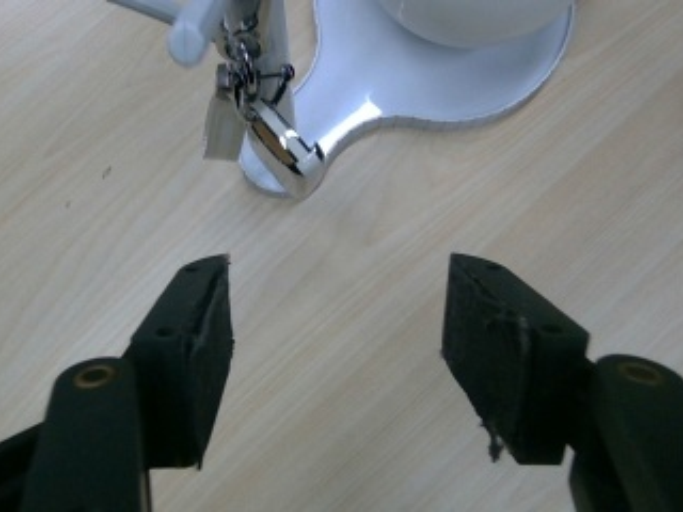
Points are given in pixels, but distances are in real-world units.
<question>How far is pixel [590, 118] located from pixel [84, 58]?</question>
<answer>Approx. 13.5 in.</answer>
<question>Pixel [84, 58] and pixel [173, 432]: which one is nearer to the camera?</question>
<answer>Pixel [173, 432].</answer>
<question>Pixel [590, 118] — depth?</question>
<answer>Approx. 12.6 in.</answer>
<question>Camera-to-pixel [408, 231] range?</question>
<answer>Approx. 11.9 in.</answer>
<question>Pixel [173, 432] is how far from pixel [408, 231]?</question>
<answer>Approx. 9.7 in.</answer>
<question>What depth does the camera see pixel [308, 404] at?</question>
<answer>Approx. 11.4 in.</answer>
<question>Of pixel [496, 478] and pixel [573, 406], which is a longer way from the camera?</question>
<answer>Pixel [496, 478].</answer>
